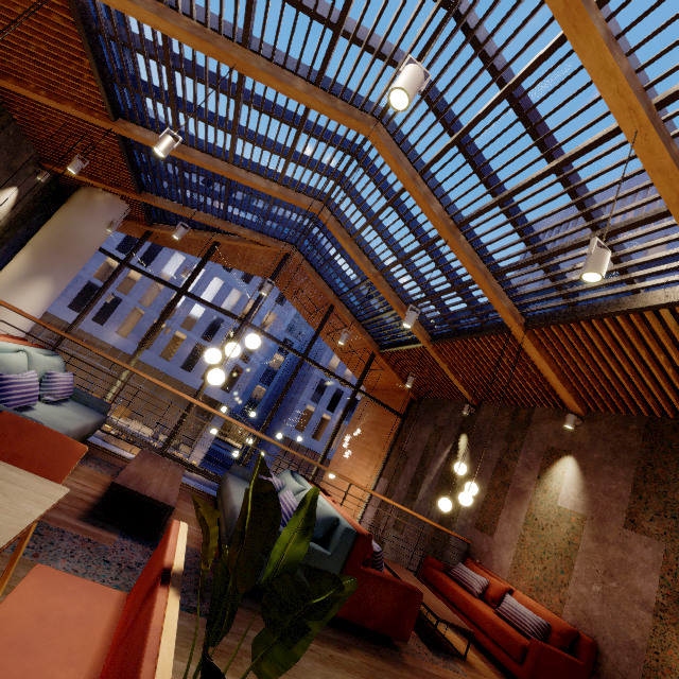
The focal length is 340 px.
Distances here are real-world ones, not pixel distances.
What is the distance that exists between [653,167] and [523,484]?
560cm

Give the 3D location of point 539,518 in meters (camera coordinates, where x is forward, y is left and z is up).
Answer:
(6.02, -3.54, -3.17)

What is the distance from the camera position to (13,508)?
1.21 meters

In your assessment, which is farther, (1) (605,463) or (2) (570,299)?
(1) (605,463)

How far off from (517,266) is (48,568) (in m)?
6.03

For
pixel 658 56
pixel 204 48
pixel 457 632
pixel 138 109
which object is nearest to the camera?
pixel 658 56

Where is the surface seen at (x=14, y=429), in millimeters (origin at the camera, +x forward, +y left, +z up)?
(1786, 1711, -472)

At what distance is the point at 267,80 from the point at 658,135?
15.2 feet

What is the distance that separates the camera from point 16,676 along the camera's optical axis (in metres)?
1.03

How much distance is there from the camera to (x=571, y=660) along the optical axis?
4.31 m

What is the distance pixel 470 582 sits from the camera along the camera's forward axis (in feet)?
18.7

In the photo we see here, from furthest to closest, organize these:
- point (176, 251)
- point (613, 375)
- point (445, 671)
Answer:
point (176, 251) > point (613, 375) > point (445, 671)

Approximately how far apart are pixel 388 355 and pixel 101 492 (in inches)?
327

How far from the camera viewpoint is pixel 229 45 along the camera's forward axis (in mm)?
4527

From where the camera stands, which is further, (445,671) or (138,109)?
(138,109)

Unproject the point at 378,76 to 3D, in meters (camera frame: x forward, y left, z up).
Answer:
(4.62, -0.53, 3.57)

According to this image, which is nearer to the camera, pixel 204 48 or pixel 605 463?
pixel 204 48

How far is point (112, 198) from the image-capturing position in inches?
363

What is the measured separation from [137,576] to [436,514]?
23.2 ft

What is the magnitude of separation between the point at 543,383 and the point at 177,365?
1195 inches

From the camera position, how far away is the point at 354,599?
11.0ft

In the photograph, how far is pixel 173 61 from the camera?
16.7 feet

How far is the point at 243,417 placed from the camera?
184 feet
